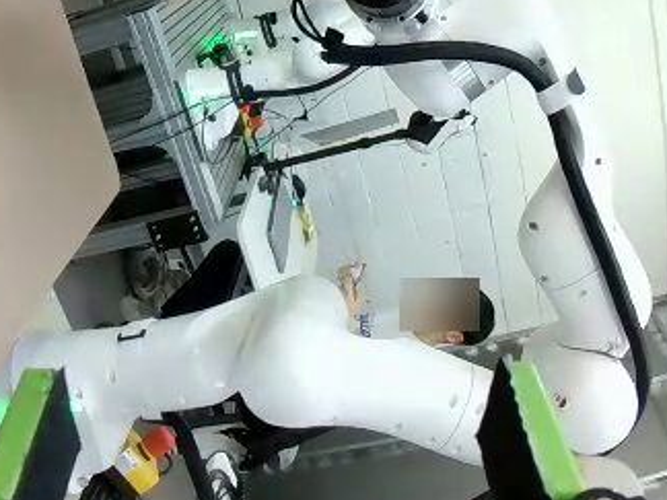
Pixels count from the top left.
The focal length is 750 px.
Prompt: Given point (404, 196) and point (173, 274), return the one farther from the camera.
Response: point (404, 196)

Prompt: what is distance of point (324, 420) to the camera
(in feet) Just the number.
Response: 2.5

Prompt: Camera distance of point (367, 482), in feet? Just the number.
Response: 11.3

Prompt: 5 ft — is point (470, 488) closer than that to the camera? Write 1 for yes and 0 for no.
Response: 0

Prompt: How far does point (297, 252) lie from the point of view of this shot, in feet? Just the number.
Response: 8.5

